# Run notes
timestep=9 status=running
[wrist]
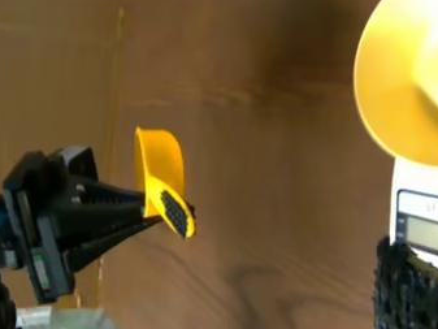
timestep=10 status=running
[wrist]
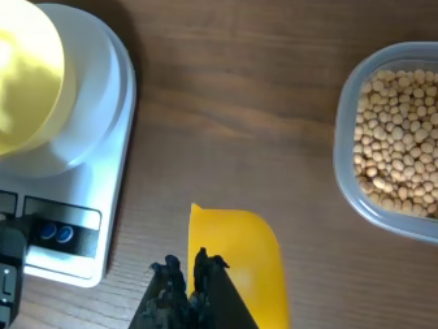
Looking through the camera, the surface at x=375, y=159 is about 28 cm away.
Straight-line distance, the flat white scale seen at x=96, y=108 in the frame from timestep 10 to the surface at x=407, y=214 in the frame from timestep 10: 22 cm.
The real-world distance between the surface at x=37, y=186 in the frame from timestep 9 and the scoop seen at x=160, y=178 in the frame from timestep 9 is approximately 9 cm.
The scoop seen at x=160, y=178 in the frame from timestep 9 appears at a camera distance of 30 cm.
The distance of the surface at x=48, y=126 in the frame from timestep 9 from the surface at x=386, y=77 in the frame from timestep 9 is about 74 cm.
